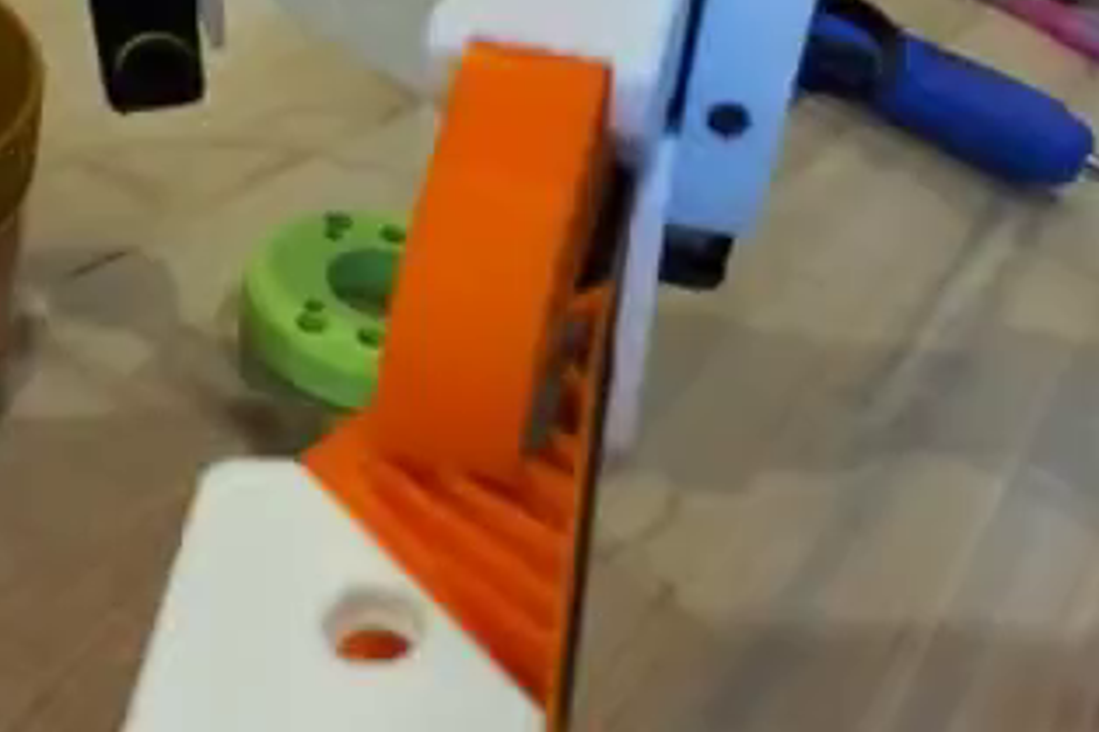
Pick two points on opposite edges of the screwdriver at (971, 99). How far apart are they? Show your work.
Real size ~ 4.5 cm
Opposite edges: (948, 151), (986, 68)
Apparent size = sqrt((986 - 948)**2 + (151 - 68)**2) = 91 px
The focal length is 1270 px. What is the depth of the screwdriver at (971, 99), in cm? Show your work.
Depth = focal length * real size / apparent size = 1270 * 4.5 / 91 = 62.8 cm
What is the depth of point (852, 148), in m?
0.643
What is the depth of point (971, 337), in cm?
53.2
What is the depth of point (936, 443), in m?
0.469
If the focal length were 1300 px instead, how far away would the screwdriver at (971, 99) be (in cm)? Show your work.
Depth = focal length * real size / apparent size = 1300 * 4.5 / 91 = 64.3 cm
